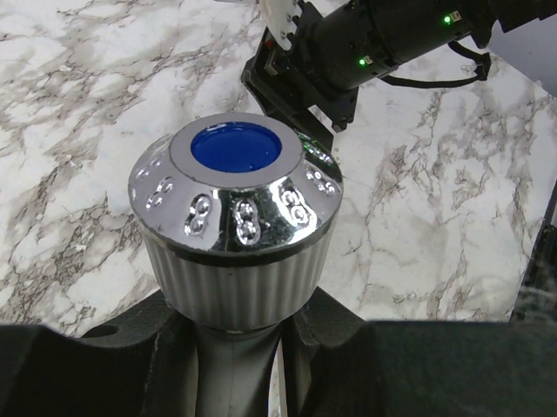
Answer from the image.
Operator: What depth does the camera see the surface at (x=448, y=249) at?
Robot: 17.5 inches
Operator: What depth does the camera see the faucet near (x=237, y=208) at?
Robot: 2.3 inches
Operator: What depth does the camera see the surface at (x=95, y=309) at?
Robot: 12.4 inches
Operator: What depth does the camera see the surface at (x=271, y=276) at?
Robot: 2.5 inches
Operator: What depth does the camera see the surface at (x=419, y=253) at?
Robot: 17.0 inches
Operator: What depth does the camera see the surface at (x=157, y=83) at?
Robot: 16.6 inches
